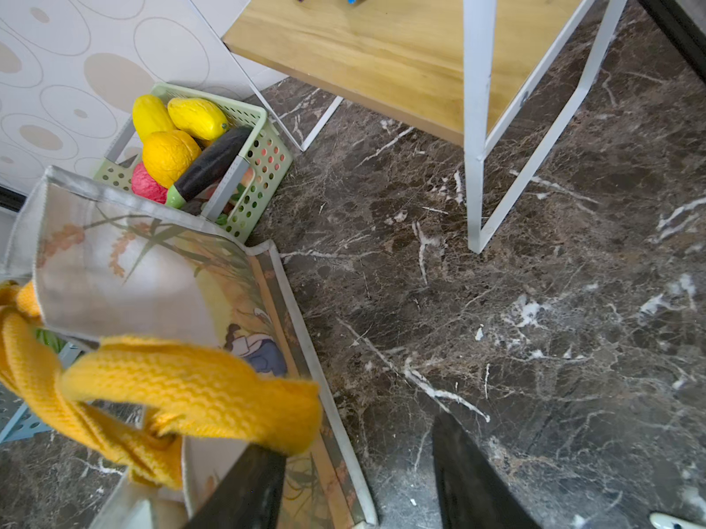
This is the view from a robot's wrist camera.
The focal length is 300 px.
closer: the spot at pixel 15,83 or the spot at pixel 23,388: The spot at pixel 23,388.
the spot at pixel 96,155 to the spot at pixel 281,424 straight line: 79 cm.
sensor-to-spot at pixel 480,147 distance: 16 cm.
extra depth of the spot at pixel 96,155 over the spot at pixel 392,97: 44 cm.
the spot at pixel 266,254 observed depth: 40 cm.
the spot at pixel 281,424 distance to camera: 9 cm.
